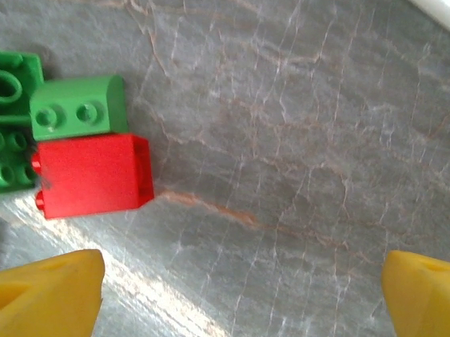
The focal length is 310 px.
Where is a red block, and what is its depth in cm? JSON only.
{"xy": [93, 174], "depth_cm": 12.7}
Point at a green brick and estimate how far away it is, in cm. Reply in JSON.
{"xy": [69, 107], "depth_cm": 12.9}
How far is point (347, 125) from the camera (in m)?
0.171
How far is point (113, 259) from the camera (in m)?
0.157
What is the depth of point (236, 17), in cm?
16.8
